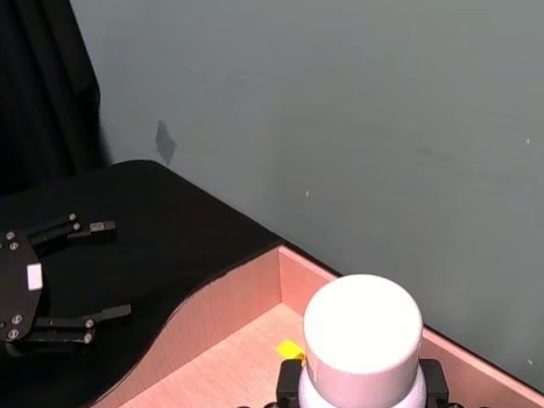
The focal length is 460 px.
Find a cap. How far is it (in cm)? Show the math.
Location: (361, 328)
Edges: (305, 344), (419, 344)
Size in pixels = 419 − 305 = 114 px
Real size ≈ 3.1 cm
Distance = focal length × real size / size in pixels = 460 × 3.1 / 114 = 12.5 cm
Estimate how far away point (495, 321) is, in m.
0.422
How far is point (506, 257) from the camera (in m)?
0.387
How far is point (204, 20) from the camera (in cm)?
54.6
